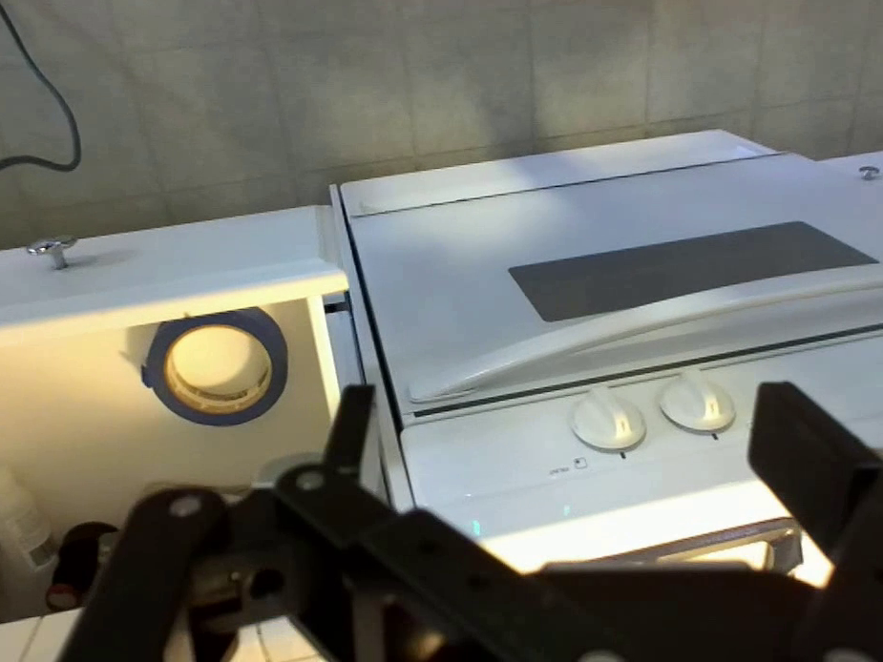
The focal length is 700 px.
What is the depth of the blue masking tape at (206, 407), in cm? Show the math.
Physical size ≈ 11.0 cm
Edge pixels: (143, 382), (286, 359)
Apparent size = √((286 − 143)² + (382 − 359)²) = 145 px
Depth = focal length × physical size / apparent size = 700 × 11.0 / 145 = 53.1 cm
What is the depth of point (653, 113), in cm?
134.5
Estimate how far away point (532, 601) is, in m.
0.08
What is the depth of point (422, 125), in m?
1.27
